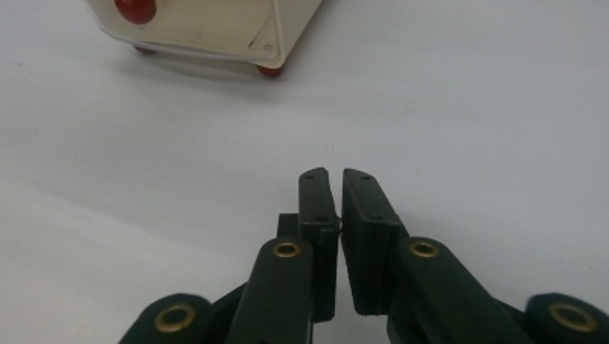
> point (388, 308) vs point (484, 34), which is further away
Point (484, 34)
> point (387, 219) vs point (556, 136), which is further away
Point (556, 136)
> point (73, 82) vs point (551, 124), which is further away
Point (73, 82)
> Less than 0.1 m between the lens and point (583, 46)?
Nope
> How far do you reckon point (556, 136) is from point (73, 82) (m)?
Approximately 0.279 m
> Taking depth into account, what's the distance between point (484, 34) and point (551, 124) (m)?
Approximately 0.080 m
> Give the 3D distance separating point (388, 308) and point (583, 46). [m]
Approximately 0.220 m
